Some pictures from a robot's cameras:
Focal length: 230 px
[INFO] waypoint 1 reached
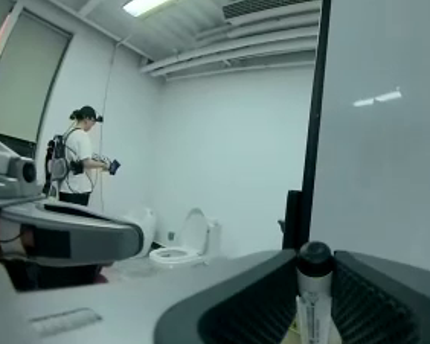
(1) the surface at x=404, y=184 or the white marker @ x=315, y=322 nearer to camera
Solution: The white marker @ x=315, y=322
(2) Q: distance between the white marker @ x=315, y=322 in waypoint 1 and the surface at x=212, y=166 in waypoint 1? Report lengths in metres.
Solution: Approximately 2.93 m
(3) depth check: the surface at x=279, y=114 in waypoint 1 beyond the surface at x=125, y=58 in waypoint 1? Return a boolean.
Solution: False
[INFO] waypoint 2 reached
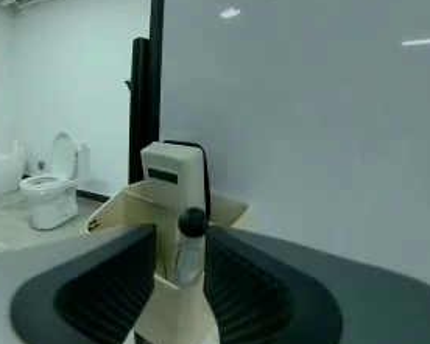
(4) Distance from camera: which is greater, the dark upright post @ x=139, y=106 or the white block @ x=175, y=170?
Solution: The dark upright post
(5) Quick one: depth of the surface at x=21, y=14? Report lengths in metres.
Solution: Approximately 2.21 m
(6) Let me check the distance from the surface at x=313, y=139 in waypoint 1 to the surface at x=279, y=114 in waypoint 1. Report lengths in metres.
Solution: Approximately 2.27 m
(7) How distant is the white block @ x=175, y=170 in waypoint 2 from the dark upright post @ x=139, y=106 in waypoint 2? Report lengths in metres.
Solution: Approximately 0.12 m
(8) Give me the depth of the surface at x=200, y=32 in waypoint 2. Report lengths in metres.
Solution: Approximately 0.22 m
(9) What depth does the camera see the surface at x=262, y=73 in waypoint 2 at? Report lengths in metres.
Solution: Approximately 0.20 m
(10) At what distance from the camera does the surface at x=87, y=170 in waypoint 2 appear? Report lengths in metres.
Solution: Approximately 2.21 m
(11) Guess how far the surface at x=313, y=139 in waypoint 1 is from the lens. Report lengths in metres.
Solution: Approximately 0.31 m
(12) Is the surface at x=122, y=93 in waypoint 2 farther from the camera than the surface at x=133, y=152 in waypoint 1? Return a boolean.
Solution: False
